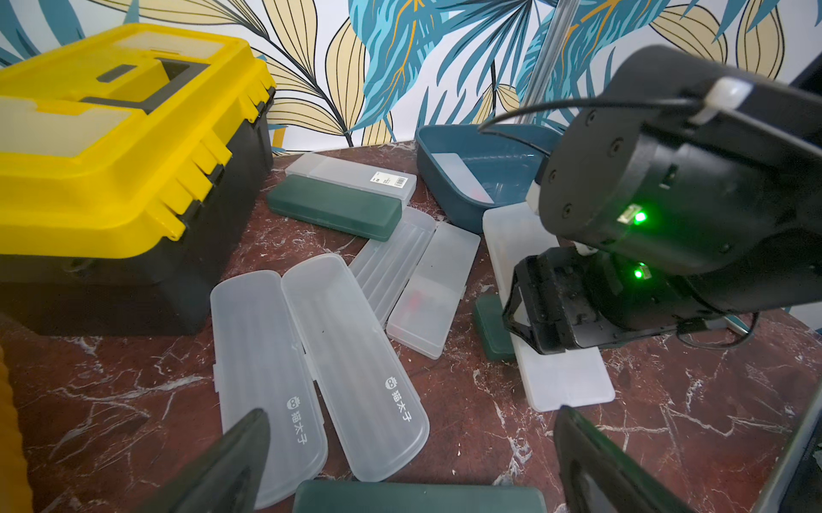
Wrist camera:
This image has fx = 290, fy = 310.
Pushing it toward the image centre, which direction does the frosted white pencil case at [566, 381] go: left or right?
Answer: left
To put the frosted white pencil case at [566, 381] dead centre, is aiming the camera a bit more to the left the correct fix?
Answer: no
